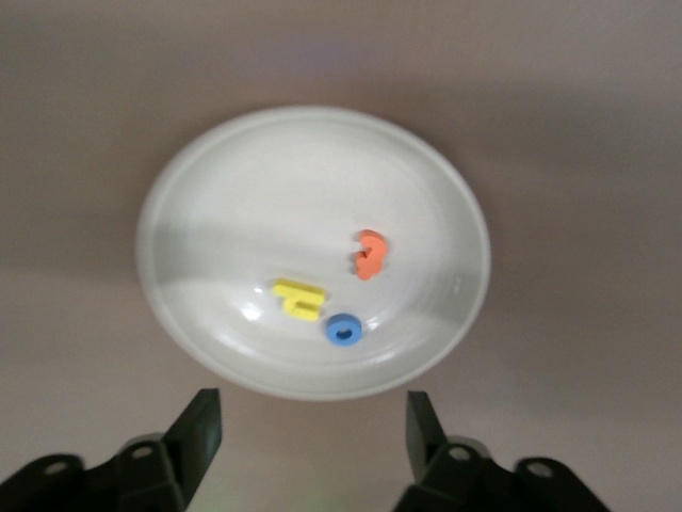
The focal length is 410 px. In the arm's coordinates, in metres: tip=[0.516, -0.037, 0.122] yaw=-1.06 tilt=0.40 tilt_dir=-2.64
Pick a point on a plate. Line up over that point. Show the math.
Plate: at (288, 203)
Spot straight below the gripper: (324, 266)
Offset right in the image ≈ -0.020 m
Offset up in the image ≈ 0.042 m
Image right, in the arm's axes = (cos(yaw), sin(yaw)) = (cos(-1.06), sin(-1.06)) = (0.489, -0.872)
Image up, in the arm's axes = (-sin(yaw), cos(yaw)) = (0.872, 0.489)
Move = offset right · image right + offset up · image up = -0.020 · (0.489, -0.872) + 0.042 · (0.872, 0.489) = (0.027, 0.038) m
New position = tip + move = (0.516, -0.037) + (0.027, 0.038) = (0.543, 0.001) m
Length of the move = √(0.027² + 0.038²) = 0.047 m
Lined up already (within 0.02 m)? 0.047 ≥ 0.02, so no
